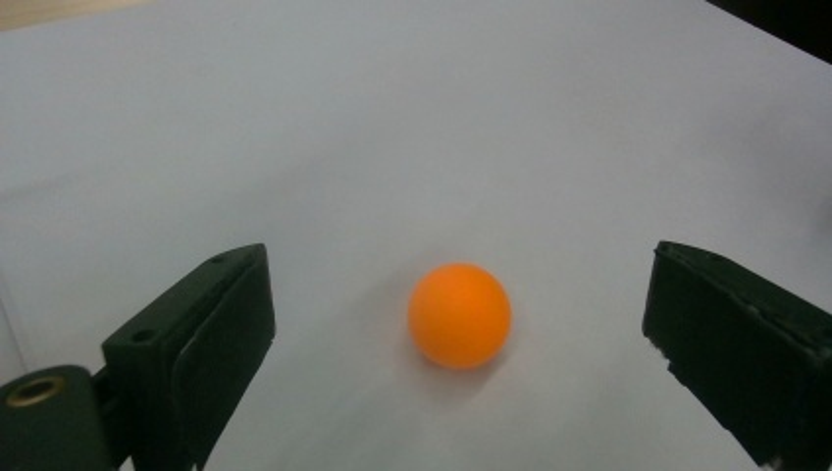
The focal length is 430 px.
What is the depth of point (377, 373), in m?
0.17
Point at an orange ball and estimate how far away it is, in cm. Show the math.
Pixel: (460, 309)
Opposite edges: (460, 263), (460, 367)
Span in pixels = 367 - 263 = 104 px
Actual span ≈ 3.8 cm
Distance = focal length * actual span / span in pixels = 430 * 3.8 / 104 = 15.7 cm
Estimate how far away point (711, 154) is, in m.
0.28
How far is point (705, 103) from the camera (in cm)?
31.3
